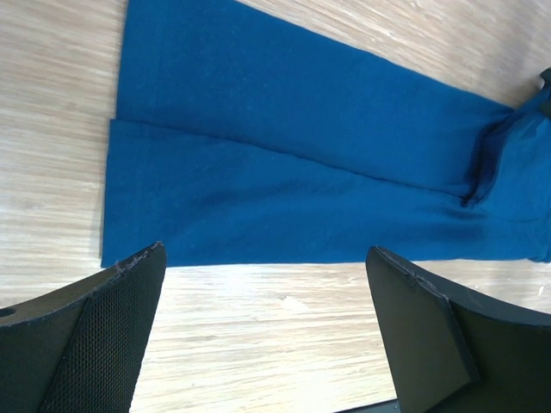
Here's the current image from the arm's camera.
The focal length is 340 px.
Would the hand remain short of the blue fabric at [270, 142] following a 24 centimetres forward move along its axis? (yes/no)
Answer: no
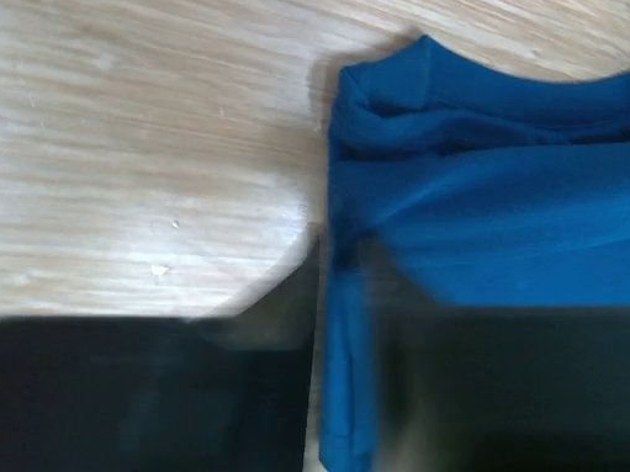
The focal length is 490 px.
Would the hand remain short of the blue cloth at [513, 191] following a 7 centimetres forward move along its axis? (yes/no)
Answer: no
